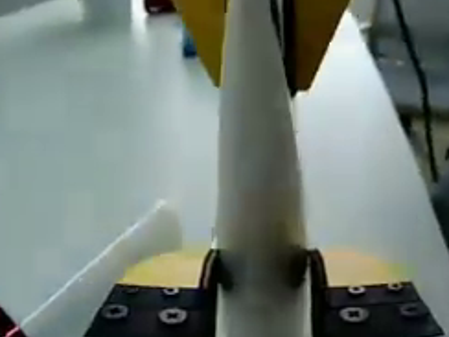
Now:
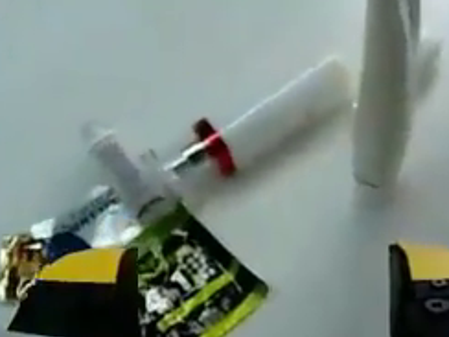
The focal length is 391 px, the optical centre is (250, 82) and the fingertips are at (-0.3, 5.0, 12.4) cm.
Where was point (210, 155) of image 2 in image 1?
out of view
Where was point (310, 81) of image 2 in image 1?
[136, 236]
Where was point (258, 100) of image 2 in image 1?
[70, 277]
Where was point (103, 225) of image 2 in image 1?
out of view
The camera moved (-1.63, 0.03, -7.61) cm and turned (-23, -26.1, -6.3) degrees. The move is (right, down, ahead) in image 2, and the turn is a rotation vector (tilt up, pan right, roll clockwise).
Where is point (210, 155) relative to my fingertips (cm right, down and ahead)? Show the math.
Match in image 1: out of view, so can't triangulate
Depth by eye ~ 26.6 cm
Right of the camera = (x - centre x) * depth / focal length = (210 - 250) * 26.6 / 391 = -2.7 cm
Down from the camera = (y - centre y) * depth / focal length = (155 - 82) * 26.6 / 391 = 5.0 cm
From the fingertips = (right, down, depth) - fingertips = (-2.7, 5.0, 26.6) - (-0.3, 5.0, 12.4) = (-2.4, 0.0, 14.2) cm
If I closed now, would that point be between the fingertips? no
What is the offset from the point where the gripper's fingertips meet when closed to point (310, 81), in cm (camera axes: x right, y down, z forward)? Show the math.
Match in image 1: (136, 236)
Lens distortion: too large to triangulate
Depth by eye ~ 29.7 cm
Right of the camera = (x - centre x) * depth / focal length = (310 - 250) * 29.7 / 391 = 4.6 cm
Down from the camera = (y - centre y) * depth / focal length = (81 - 82) * 29.7 / 391 = -0.1 cm
From the fingertips = (right, down, depth) - fingertips = (4.6, -0.1, 29.7) - (-0.3, 5.0, 12.4) = (4.9, -5.1, 17.3) cm
If I closed now, would that point be between the fingertips? no
